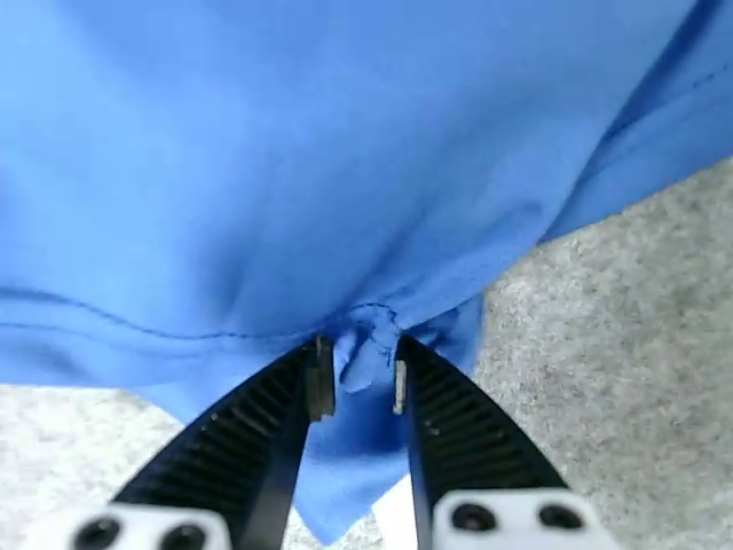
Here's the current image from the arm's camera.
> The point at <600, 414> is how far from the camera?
14.7 cm
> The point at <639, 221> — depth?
12.7 cm
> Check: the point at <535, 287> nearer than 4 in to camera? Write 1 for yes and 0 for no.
0
